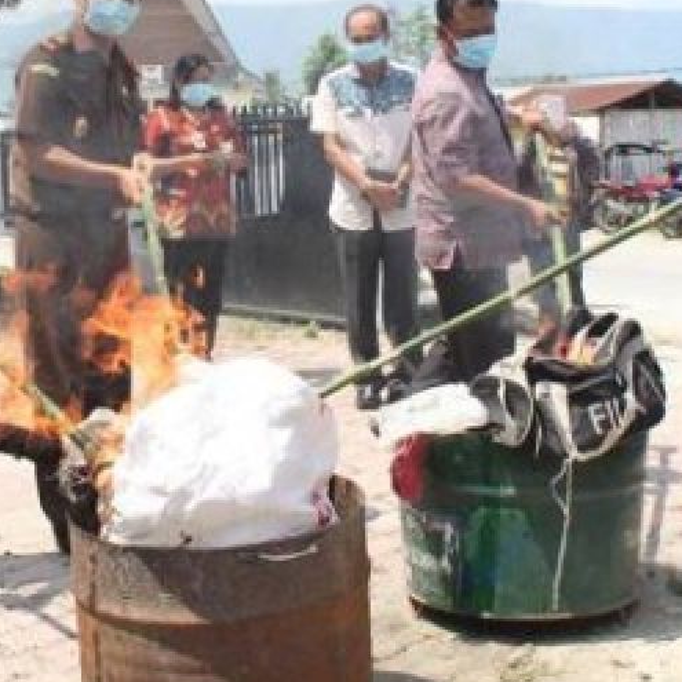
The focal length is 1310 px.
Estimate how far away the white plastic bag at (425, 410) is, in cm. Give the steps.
Edge pixels: (375, 425), (485, 405)
Actual size ~ 33.9 cm
Size in the image = sqrt((485 - 375)**2 + (425 - 405)**2) = 112 px
Depth = focal length * actual size / size in the image = 1310 * 33.9 / 112 = 396.5 cm
